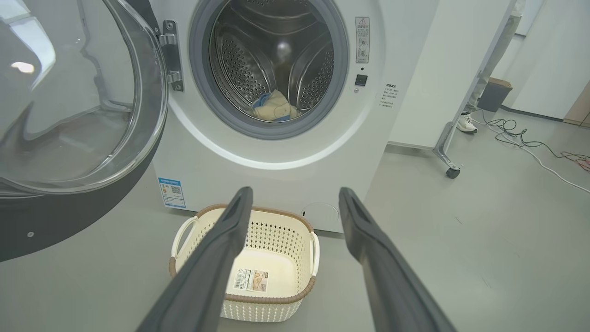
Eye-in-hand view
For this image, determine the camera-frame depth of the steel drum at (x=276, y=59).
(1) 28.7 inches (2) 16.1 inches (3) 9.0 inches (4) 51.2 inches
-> 1
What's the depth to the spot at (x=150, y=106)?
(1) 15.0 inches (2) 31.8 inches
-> 1
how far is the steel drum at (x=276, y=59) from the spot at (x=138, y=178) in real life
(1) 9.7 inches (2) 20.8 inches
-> 2
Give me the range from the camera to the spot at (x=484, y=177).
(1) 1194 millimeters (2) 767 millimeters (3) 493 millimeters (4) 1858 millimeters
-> 1
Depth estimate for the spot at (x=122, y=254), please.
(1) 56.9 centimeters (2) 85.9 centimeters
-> 1
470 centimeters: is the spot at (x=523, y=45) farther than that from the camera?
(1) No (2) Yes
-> 1
